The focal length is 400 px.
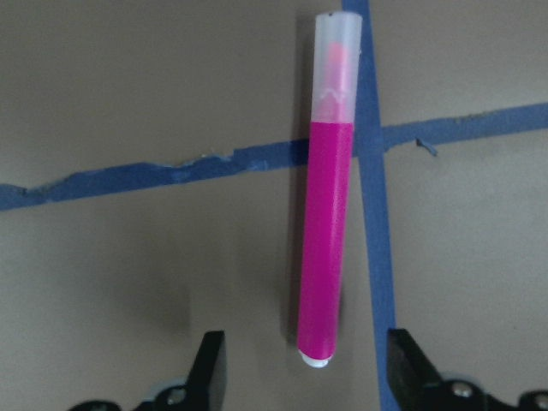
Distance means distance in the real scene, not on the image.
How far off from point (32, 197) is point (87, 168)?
2.4cm

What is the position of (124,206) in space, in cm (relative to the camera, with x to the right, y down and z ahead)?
(-5.8, 0.0, 15.4)

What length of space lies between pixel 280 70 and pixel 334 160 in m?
0.04

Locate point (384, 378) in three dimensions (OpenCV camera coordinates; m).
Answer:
(0.049, 0.079, 0.181)

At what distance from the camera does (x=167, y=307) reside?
0.17m

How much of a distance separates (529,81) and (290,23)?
94mm

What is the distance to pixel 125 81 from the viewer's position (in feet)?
0.47

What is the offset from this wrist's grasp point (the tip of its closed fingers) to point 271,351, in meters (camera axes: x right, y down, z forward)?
(-0.013, 0.006, 0.014)

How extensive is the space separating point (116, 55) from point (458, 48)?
4.90 inches

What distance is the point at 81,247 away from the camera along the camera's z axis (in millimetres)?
157

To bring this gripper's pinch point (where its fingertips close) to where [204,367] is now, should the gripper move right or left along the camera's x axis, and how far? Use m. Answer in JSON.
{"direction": "left", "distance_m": 0.034}

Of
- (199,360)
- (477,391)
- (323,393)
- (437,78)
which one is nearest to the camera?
(477,391)

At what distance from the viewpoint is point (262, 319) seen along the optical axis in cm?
17.0

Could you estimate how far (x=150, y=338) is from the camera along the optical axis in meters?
0.17

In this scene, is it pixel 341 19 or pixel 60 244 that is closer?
pixel 341 19

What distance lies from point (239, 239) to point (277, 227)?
1.6cm

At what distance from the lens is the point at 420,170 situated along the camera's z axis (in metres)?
0.16

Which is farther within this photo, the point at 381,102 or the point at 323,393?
the point at 323,393

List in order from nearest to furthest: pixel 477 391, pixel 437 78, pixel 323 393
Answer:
pixel 477 391 < pixel 437 78 < pixel 323 393

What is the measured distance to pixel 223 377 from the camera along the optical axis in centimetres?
12.9

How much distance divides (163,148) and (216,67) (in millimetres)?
36

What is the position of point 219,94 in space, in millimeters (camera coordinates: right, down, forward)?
(-21, -41, 146)

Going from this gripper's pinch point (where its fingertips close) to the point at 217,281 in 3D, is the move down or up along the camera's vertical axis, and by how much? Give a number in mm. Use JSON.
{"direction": "up", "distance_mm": 26}

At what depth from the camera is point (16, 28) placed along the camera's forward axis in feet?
0.45

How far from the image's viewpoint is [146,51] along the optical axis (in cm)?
14.1

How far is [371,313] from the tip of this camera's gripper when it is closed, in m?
0.03
